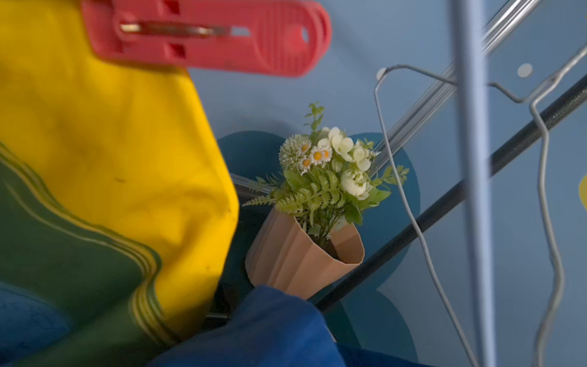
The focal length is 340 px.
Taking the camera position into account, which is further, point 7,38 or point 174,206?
point 174,206

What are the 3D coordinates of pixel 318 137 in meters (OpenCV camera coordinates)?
(0.038, -0.059, 0.537)

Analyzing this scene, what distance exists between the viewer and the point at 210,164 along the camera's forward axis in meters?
0.096

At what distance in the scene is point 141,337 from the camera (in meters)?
0.110

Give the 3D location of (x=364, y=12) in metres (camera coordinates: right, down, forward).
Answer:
(0.120, -0.258, 0.628)

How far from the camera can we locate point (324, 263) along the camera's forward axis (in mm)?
572

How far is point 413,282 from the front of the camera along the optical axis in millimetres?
733

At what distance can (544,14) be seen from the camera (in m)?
0.700

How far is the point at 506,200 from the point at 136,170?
720 mm

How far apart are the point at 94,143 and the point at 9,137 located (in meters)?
0.020

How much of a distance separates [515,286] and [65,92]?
0.728 metres

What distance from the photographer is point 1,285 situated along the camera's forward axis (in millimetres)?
111

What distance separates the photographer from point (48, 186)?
0.318ft

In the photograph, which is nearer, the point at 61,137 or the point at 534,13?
the point at 61,137

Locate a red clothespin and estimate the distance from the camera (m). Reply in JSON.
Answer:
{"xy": [207, 35], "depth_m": 0.077}

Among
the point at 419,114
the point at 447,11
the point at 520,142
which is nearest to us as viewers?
the point at 520,142

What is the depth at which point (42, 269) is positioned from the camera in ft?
0.353
